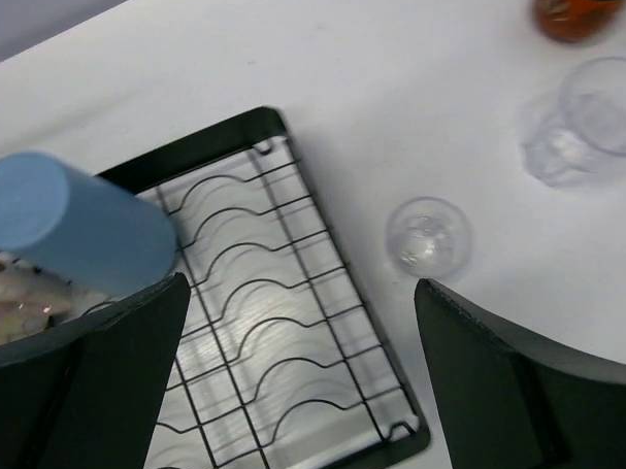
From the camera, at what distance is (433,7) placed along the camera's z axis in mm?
428

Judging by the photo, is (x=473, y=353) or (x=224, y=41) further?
(x=224, y=41)

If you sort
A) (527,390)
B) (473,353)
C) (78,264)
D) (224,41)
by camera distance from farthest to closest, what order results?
1. (224,41)
2. (78,264)
3. (473,353)
4. (527,390)

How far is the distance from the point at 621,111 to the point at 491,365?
427mm

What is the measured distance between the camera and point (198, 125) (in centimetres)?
40.9

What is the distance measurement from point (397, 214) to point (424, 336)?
0.245 meters

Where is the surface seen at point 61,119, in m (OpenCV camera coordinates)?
(-0.262, -0.120, 0.419)

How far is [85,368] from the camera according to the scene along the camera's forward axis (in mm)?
85

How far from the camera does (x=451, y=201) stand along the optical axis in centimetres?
37.5

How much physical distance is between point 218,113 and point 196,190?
0.280 feet

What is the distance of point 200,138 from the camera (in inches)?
13.45

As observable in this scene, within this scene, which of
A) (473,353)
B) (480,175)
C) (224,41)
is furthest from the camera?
(224,41)

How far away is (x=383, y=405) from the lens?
335 mm

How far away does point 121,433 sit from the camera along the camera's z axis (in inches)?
3.97

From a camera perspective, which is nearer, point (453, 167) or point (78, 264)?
point (78, 264)

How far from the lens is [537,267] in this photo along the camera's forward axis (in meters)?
0.356

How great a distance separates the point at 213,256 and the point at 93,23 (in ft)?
1.002

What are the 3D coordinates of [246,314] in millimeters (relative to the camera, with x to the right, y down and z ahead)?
(-58, 71, 358)

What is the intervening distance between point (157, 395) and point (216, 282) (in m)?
0.247

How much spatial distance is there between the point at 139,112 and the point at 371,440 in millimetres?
383

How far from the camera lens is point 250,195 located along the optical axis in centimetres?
38.4

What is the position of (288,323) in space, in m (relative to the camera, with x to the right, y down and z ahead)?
(-0.022, 0.078, 0.353)

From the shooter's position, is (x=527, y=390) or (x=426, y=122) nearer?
(x=527, y=390)
